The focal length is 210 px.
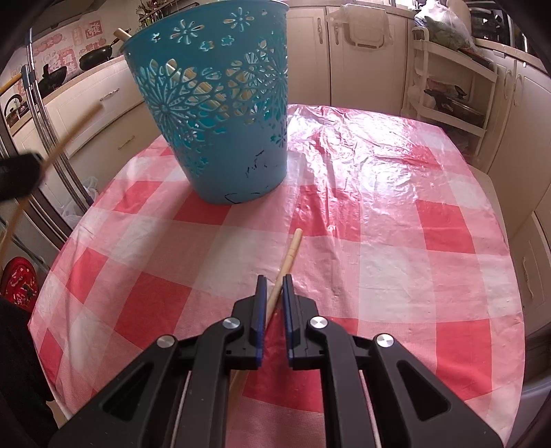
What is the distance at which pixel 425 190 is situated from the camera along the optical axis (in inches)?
6.53

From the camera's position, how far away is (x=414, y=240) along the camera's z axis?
13.5 centimetres

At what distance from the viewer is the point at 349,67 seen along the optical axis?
2.334 feet

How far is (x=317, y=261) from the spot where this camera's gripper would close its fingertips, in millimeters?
32

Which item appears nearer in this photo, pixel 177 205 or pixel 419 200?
pixel 419 200

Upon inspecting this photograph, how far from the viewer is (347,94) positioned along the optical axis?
2.730 feet

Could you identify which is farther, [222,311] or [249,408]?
[222,311]

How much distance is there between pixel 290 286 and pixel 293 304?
0.054ft

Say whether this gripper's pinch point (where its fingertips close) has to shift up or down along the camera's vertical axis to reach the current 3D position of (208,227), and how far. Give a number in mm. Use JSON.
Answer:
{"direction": "up", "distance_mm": 39}

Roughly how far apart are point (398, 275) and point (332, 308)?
0.051 m

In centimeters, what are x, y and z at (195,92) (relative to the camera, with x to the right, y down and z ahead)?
(-4.7, -8.1, 9.9)

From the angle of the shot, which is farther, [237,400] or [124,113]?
[124,113]

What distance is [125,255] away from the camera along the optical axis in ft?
0.520

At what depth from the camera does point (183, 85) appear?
0.093 m

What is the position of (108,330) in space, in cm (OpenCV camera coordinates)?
(-12.9, 7.7, 11.2)

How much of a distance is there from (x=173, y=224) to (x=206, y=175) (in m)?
0.056

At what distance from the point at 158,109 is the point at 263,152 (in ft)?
0.282

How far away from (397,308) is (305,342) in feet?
0.239

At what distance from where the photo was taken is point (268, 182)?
7.02 inches

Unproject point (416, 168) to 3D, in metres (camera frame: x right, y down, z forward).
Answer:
(0.154, -0.068, 0.188)

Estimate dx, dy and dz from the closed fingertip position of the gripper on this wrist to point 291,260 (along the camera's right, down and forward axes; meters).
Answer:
(0.009, -0.017, 0.009)

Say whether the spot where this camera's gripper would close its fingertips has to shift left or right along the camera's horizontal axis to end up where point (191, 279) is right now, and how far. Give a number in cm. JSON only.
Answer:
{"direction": "left", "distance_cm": 6.0}

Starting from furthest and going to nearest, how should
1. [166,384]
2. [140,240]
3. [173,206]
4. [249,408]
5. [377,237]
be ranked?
1. [173,206]
2. [140,240]
3. [377,237]
4. [249,408]
5. [166,384]

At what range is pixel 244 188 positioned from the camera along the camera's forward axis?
0.557ft

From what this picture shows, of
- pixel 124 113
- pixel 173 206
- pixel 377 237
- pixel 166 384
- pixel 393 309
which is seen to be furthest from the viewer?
pixel 124 113

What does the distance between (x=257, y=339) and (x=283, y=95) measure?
0.514 feet

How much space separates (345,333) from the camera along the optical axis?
2.73 inches
